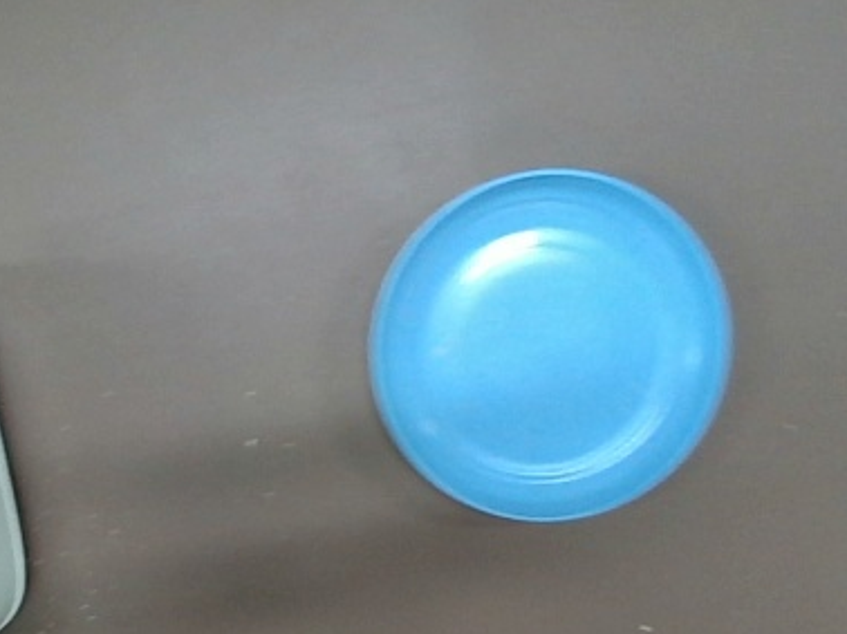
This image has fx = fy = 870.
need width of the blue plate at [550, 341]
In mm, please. approx. 201 mm
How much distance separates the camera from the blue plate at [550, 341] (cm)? approx. 50.0 cm
